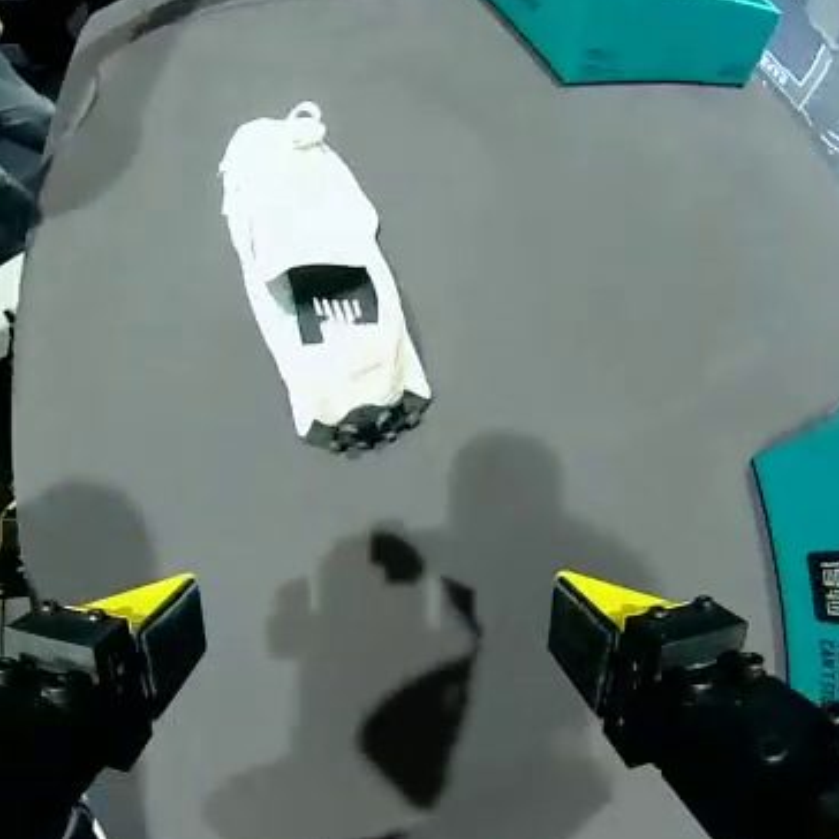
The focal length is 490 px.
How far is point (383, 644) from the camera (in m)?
0.298
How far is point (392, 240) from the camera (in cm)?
37.5
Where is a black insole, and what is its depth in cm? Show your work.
Location: (337, 293)
Edge pixels: (297, 308), (373, 291)
Size in the image = √((373 − 297)² + (308 − 291)²) = 78 px
Physical size ≈ 4.6 cm
Depth = focal length × physical size ÷ size in the image = 490 × 4.6 ÷ 78 = 28.9 cm
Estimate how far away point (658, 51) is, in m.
0.355
